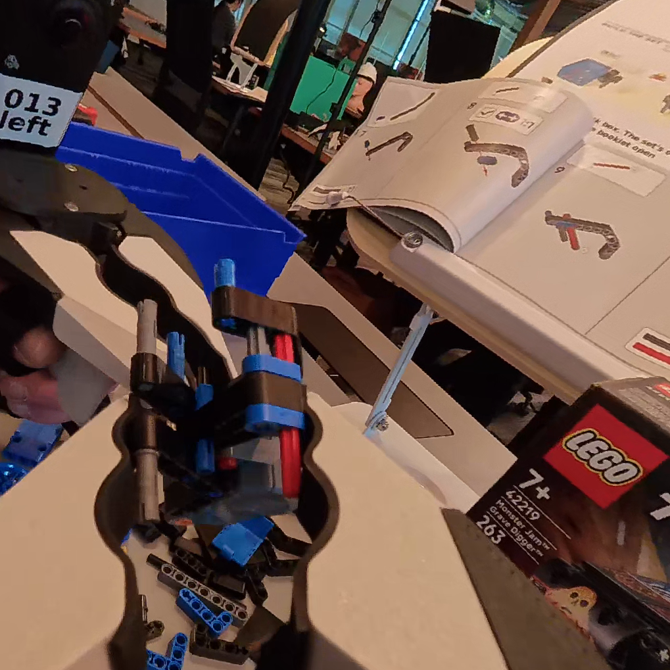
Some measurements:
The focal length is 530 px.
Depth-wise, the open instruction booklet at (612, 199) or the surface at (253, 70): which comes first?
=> The open instruction booklet at (612, 199)
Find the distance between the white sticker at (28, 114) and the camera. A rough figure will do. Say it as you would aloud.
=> Twenty-two centimetres
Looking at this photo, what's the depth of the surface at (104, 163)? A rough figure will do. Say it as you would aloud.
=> Sixty centimetres
